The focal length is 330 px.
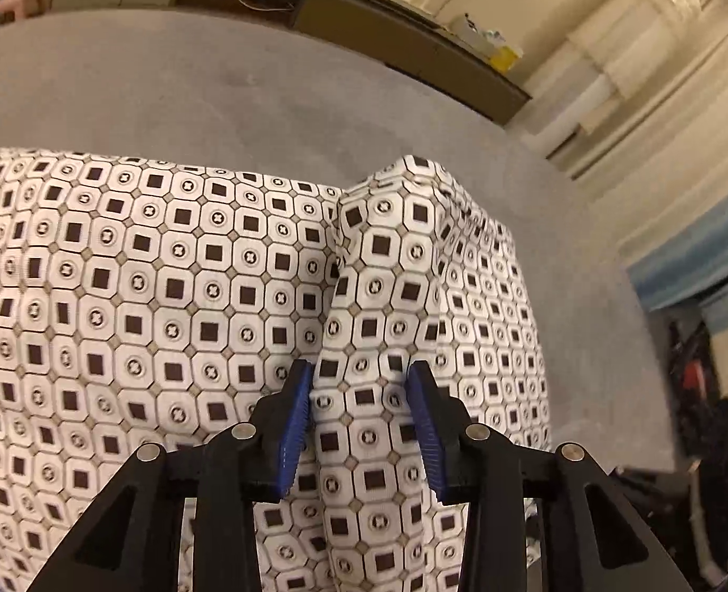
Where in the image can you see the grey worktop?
[203,89]

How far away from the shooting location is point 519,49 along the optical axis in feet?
3.94

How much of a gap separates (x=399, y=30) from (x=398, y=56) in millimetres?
126

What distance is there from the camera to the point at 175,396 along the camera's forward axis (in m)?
0.10

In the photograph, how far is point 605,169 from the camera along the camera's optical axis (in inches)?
50.40

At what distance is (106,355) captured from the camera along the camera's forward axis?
92 millimetres

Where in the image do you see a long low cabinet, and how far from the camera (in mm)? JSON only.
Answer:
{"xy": [389, 24], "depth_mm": 955}

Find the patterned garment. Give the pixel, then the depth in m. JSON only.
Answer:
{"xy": [161, 295], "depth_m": 0.110}

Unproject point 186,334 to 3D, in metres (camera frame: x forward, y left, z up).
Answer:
(0.111, 0.068, -0.015)

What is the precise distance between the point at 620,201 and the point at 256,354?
182.3 cm

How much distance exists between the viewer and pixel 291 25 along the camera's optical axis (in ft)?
3.01

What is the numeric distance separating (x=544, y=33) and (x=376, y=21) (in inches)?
41.89

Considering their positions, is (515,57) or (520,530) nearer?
(520,530)

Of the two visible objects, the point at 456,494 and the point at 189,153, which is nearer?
the point at 456,494

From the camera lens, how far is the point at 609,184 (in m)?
1.28

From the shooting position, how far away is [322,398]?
0.11 meters

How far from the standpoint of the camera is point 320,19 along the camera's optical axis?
0.91 metres

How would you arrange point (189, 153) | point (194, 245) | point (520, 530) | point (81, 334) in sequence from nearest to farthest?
point (520, 530) < point (81, 334) < point (194, 245) < point (189, 153)

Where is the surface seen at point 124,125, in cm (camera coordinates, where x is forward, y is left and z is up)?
(14.8, 15.6, 11.0)

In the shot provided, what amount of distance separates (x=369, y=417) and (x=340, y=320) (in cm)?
3.7
